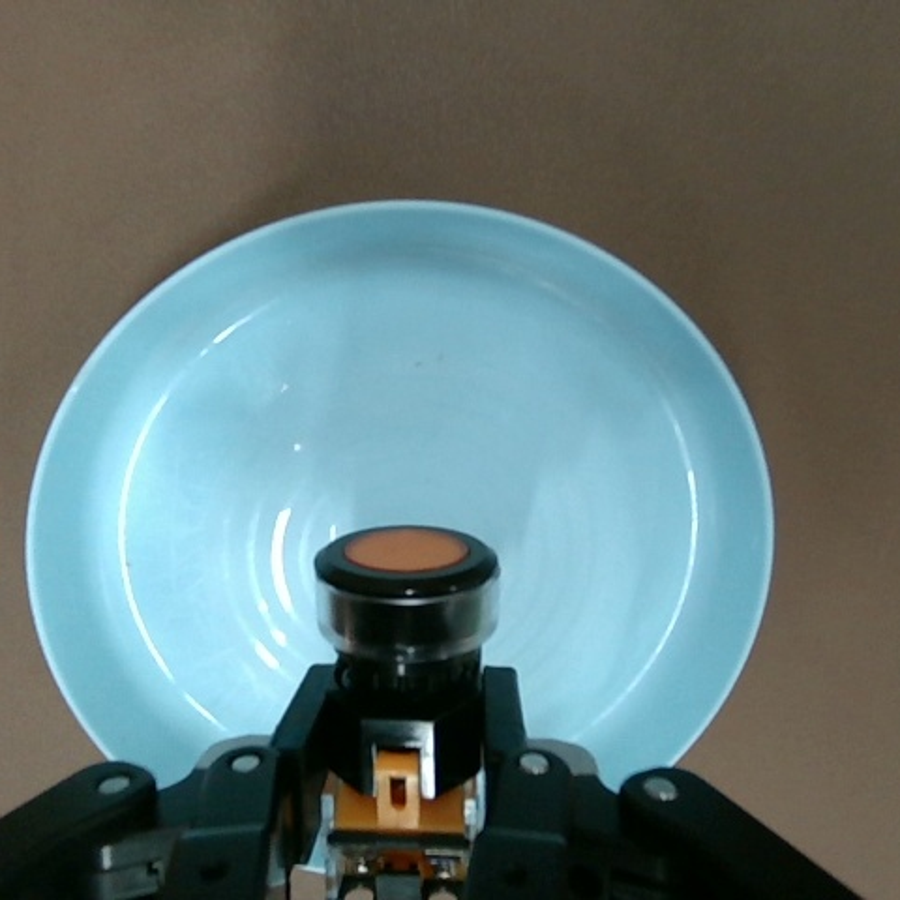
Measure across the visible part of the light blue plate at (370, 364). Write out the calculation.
Real size ≈ 17.8 cm
Edge pixels: (32, 493), (767, 493)
Size in pixels = 767 - 32 = 735 px
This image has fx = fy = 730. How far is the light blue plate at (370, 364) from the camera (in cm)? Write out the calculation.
Depth = focal length × real size / size in pixels = 730 × 17.8 / 735 = 17.7 cm
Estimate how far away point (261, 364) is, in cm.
17.5
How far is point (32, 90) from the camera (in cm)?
15.8
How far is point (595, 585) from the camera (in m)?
0.20
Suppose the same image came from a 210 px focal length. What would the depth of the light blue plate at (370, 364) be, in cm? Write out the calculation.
Depth = focal length × real size / size in pixels = 210 × 17.8 / 735 = 5.1 cm
